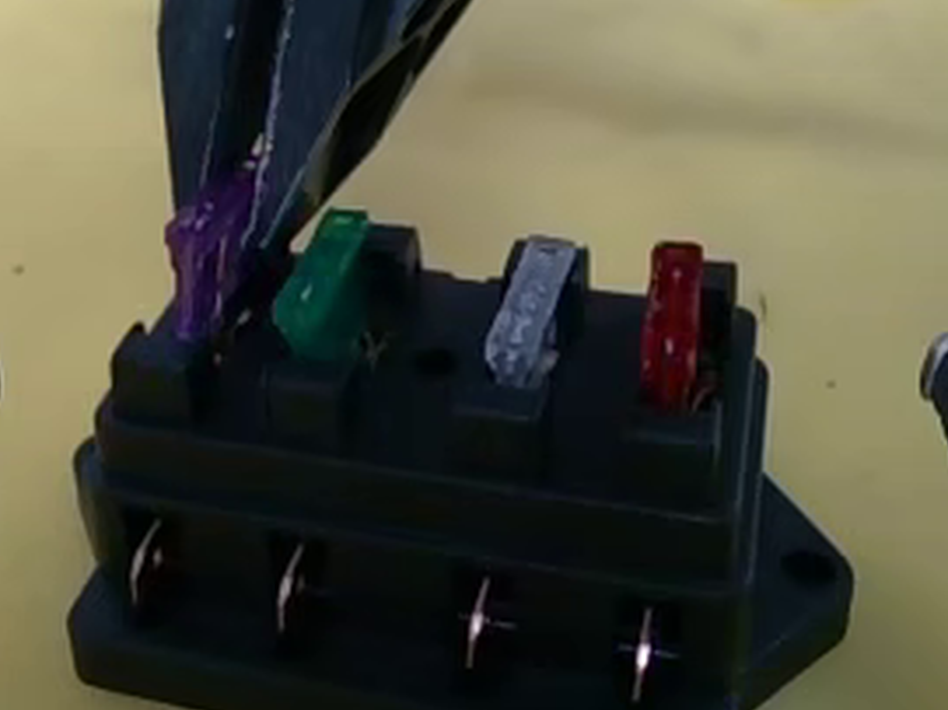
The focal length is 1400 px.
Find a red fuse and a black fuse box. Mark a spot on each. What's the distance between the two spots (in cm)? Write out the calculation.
Red fuse: at (676, 260), depth ≈ 12.7 cm
Black fuse box: at (397, 554), depth ≈ 13.0 cm
Offset in the image plane ≈ 3.7 cm
Depth offset = 13.0 − 12.7 = 0.3 cm
Straight-line distance = √(offset in the image plane² + depth offset²) = √(3.7² + 0.3²) = 3.7 cm
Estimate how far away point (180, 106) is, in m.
0.14
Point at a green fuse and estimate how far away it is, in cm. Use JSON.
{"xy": [320, 302], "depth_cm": 13.0}
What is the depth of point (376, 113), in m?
0.14
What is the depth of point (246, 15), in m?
0.13
